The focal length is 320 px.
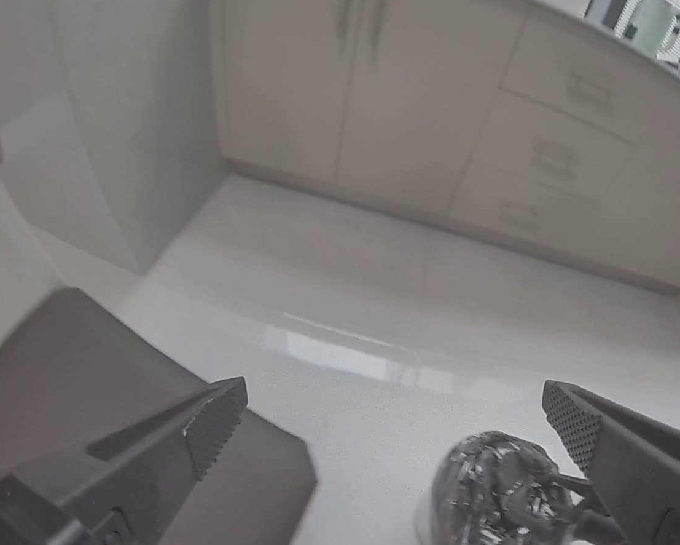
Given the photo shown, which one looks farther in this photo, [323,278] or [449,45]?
[323,278]

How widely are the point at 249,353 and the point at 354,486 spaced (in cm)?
37.9

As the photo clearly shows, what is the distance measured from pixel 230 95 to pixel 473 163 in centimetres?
74.6

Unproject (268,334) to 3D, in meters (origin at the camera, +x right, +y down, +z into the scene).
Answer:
(-0.181, 0.156, 0.805)

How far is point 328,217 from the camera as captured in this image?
1.078 m

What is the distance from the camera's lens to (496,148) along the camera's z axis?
0.751m

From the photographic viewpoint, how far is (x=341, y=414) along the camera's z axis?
0.705 metres

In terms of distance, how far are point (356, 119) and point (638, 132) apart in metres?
0.795

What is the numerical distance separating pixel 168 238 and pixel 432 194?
80.8cm

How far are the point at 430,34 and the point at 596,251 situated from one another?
3.011 feet

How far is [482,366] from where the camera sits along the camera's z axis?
80.0 centimetres

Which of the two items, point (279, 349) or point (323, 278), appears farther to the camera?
point (323, 278)

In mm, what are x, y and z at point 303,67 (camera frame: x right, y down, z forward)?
(-111, -523, 725)

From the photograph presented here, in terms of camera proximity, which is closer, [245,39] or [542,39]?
[542,39]

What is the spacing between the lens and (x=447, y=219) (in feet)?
3.462

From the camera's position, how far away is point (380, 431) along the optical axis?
0.687m

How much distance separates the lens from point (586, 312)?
936mm

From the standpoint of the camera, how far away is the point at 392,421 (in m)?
0.702

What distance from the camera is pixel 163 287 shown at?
2.750 ft

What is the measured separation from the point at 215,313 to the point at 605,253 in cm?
128.0

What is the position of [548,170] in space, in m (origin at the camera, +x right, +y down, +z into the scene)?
(0.587, -0.279, 0.745)
